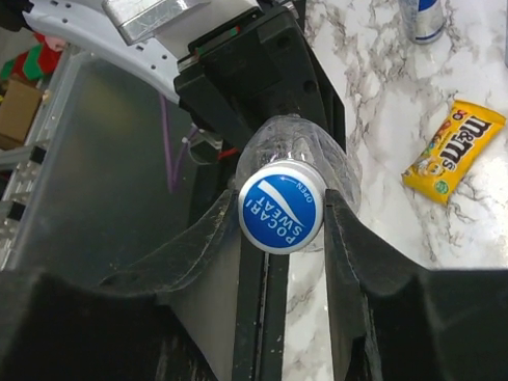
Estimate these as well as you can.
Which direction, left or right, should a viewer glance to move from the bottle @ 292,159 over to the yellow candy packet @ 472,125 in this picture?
right
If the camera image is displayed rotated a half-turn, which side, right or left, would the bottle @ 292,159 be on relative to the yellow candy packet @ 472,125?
right
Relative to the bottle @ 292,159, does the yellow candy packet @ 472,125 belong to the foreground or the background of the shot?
the background
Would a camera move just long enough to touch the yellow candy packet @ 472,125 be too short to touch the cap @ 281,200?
no
